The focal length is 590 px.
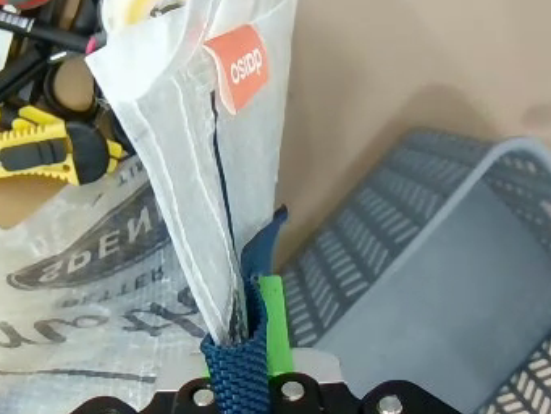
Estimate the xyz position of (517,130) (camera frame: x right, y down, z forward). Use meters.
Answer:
(0.173, -0.052, 0.392)

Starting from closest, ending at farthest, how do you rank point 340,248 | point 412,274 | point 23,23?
point 23,23, point 340,248, point 412,274

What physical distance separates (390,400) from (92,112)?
0.734 ft

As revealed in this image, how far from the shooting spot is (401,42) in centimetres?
36.4

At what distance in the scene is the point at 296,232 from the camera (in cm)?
38.6

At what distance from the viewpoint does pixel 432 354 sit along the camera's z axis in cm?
41.8

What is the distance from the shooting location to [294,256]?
0.39 m

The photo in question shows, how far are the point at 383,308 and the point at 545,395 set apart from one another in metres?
0.14

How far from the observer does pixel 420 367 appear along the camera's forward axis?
419mm

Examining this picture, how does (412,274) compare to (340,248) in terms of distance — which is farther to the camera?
(412,274)

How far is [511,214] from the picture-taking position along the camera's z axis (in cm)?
39.8

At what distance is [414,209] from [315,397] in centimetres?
18.6

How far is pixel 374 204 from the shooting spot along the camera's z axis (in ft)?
1.09

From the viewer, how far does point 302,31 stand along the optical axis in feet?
1.16

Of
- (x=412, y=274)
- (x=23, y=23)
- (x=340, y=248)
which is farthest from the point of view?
(x=412, y=274)

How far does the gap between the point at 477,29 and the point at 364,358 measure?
239 mm

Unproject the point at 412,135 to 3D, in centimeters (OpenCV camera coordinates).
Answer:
(8.8, -4.5, 36.6)

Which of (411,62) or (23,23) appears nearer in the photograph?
(23,23)

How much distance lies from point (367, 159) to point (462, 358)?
172 millimetres

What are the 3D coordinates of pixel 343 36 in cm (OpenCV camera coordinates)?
(4.4, -10.6, 35.8)

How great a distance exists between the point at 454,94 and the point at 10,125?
277 millimetres

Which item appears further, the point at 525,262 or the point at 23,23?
the point at 525,262

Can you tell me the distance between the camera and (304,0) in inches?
13.74
